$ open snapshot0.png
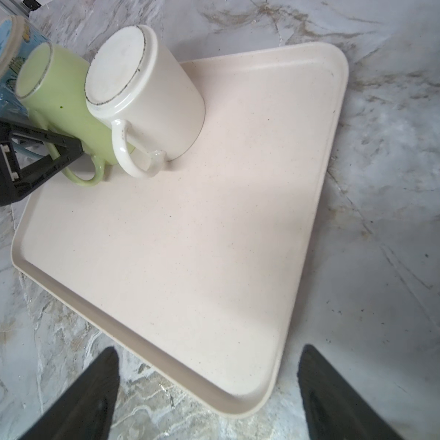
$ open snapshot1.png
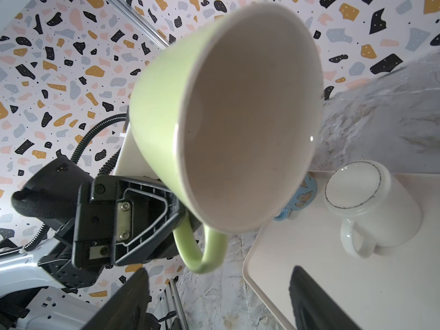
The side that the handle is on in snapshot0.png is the left.
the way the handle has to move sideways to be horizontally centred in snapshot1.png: left.
